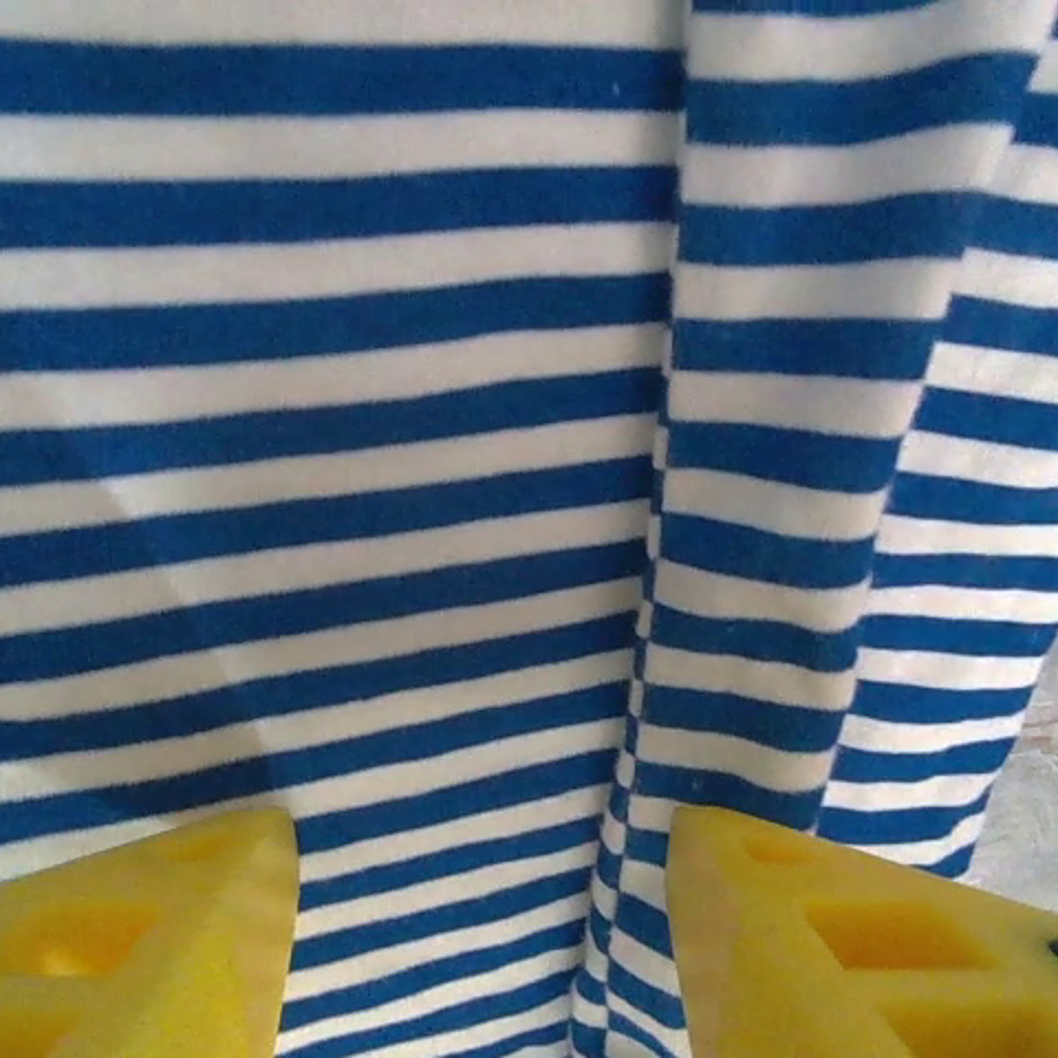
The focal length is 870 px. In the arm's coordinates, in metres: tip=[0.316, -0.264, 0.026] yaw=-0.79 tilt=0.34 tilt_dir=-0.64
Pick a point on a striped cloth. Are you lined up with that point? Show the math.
Striped cloth: pixel (481, 435)
Where the gripper would land: (459, 810)
Gap right in the image ~ 0.001 m
Gap up in the image ~ 0.045 m
Image right, in the arm's axes = (cos(yaw), sin(yaw)) = (cos(-0.79), sin(-0.79)) = (0.704, -0.710)
Image up, in the arm's axes = (-sin(yaw), cos(yaw)) = (0.710, 0.704)
Move = gap right * image right + gap up * image up = 0.001 * (0.704, -0.710) + 0.045 * (0.710, 0.704) = (0.033, 0.031) m
Goal = tip + move = (0.316, -0.264) + (0.033, 0.031) = (0.349, -0.233) m
Length of the move = sqrt(0.033**2 + 0.031**2) = 0.045 m
Lined up (within 0.02 m)? 0.045 >= 0.02, so no
